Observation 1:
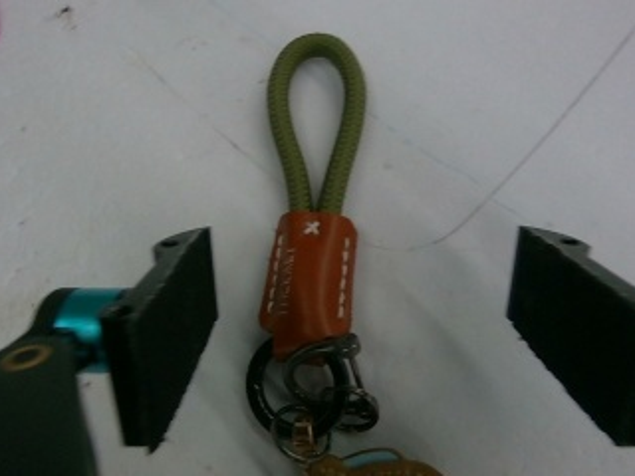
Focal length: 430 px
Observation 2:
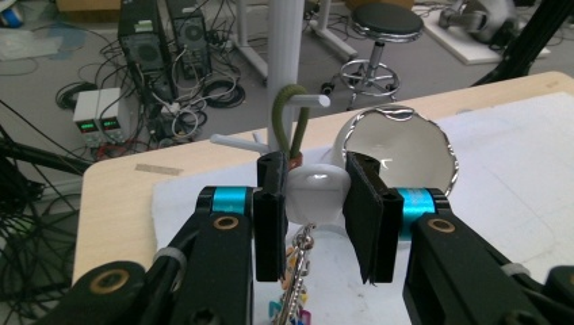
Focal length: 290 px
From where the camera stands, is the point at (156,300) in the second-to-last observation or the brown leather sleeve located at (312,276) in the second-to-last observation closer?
the point at (156,300) in the second-to-last observation
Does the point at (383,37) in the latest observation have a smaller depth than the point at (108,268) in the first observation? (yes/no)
no
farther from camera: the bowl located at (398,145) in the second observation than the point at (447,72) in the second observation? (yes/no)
no
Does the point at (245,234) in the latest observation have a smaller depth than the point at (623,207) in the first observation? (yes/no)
yes
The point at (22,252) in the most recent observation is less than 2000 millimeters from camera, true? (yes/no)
yes
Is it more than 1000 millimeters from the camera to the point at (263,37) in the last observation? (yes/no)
yes
